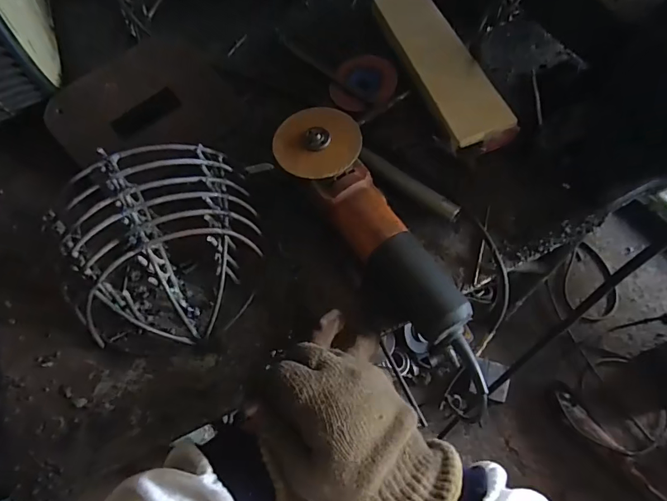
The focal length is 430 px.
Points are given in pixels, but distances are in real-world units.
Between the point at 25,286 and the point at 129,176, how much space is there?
19.6cm

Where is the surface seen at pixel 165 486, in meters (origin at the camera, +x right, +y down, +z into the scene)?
(-0.104, 0.146, 0.268)

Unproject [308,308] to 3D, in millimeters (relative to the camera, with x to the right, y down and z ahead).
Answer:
(-28, 65, 478)

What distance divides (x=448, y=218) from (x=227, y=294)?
0.264 meters

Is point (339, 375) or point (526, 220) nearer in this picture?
point (339, 375)

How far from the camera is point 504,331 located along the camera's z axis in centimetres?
133.9

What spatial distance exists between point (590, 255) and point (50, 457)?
149.7 centimetres

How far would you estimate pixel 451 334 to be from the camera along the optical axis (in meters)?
0.420

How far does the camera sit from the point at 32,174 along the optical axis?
0.555 metres

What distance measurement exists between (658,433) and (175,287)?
4.428 feet

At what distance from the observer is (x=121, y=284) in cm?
49.5

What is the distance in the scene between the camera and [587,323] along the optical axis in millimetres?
1323

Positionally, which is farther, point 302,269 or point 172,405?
point 302,269

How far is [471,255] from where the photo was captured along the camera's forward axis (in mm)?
490

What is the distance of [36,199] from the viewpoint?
1.801 feet

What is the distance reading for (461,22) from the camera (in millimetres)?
698

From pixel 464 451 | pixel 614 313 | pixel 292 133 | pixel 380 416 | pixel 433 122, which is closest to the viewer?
pixel 380 416

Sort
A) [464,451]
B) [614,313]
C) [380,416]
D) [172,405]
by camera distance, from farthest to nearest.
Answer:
[614,313] > [464,451] > [172,405] > [380,416]

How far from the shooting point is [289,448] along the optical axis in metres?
0.269

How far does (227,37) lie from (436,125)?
35.6cm

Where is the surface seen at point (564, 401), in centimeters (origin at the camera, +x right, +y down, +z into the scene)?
(62.2, 40.7, 116.4)

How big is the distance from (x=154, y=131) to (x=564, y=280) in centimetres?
127.5

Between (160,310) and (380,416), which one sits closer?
(380,416)
